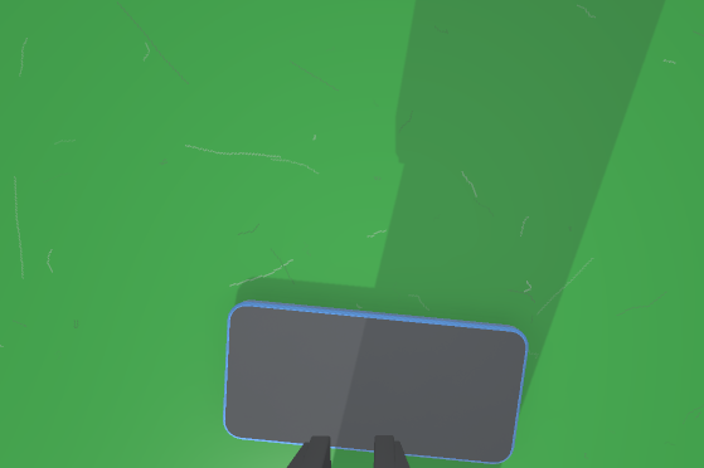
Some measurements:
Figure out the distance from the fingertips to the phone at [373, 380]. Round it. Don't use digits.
Six centimetres.
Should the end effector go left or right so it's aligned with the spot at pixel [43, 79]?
Left.
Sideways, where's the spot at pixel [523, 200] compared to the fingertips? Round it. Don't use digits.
Right by eight centimetres.
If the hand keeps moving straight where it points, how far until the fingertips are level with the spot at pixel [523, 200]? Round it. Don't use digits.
Seven centimetres.
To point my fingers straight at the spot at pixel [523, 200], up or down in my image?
Up.
